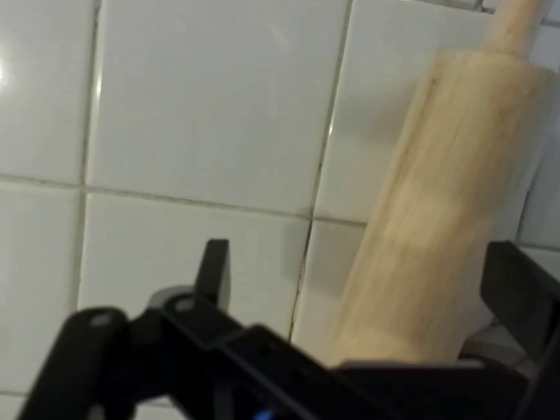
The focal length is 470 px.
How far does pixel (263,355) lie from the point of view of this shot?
91 millimetres

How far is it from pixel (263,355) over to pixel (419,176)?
125 millimetres

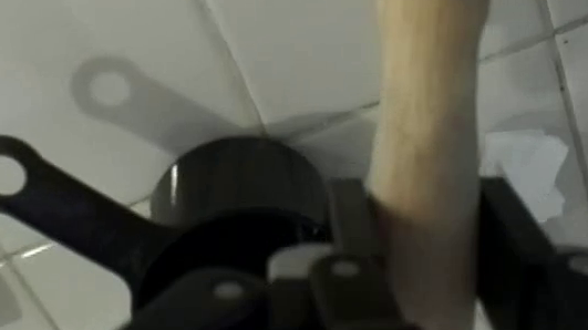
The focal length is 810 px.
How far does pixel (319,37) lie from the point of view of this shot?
289 millimetres

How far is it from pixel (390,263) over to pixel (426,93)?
33 millimetres

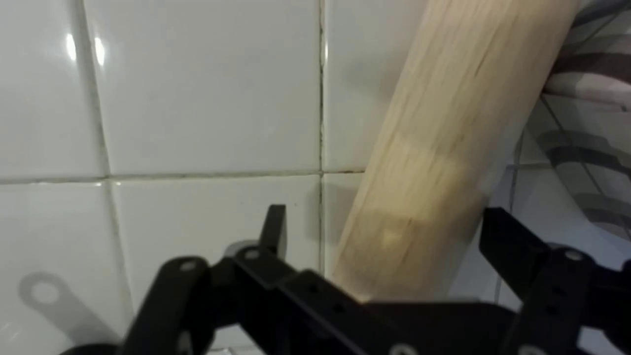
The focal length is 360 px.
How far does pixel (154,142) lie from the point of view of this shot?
185 millimetres

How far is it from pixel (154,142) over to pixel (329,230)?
105 millimetres

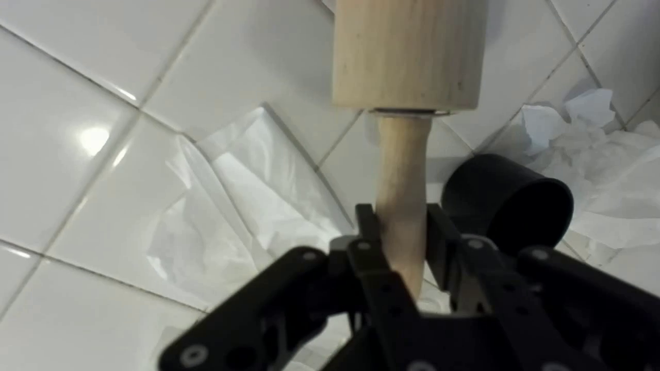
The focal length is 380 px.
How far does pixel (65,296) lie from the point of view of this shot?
250 millimetres

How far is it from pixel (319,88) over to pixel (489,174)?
139 millimetres

